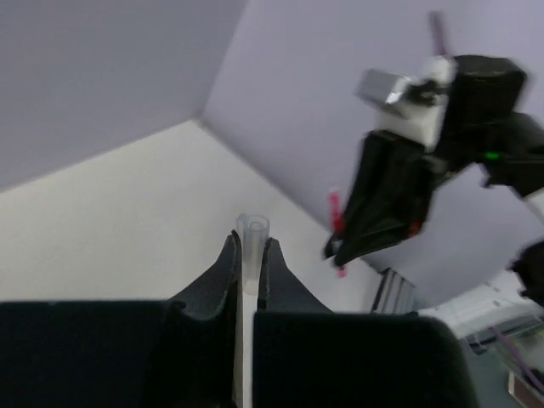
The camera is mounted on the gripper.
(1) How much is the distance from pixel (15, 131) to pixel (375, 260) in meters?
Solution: 0.847 metres.
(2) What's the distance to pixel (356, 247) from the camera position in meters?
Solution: 0.314 metres.
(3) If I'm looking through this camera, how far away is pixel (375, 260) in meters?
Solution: 0.926 metres.
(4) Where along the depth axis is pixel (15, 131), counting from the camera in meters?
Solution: 0.512 metres.
